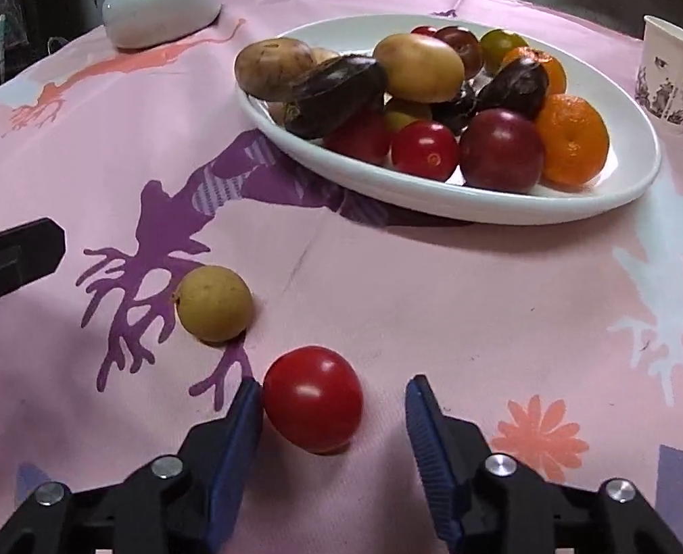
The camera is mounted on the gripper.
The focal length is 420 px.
(1) Could you estimate how far pixel 382,111 is from the camera?
a) 0.118 m
b) 0.178 m
Solution: b)
(2) Can you tell how far the red tomato at 313,398 is from the camera?
a) 0.222 m
b) 0.109 m
Solution: b)
(3) The cloth at 476,328 or pixel 533,456: which one is farther away from the camera?
a) the cloth at 476,328
b) pixel 533,456
Solution: a)
(4) So how far away from us is pixel 473,353 in this picture?
a) 0.278 m
b) 0.139 m
Solution: b)
